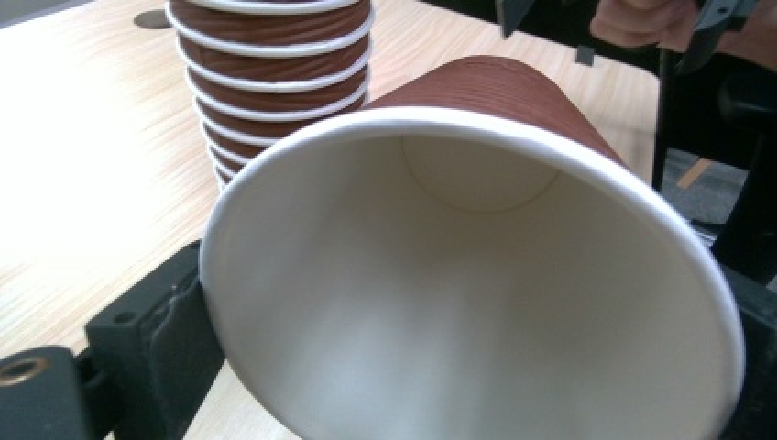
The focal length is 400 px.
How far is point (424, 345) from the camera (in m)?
0.097
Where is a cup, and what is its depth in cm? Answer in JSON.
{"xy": [477, 275], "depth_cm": 12.0}
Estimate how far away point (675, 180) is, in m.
1.373
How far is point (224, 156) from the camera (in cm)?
19.6
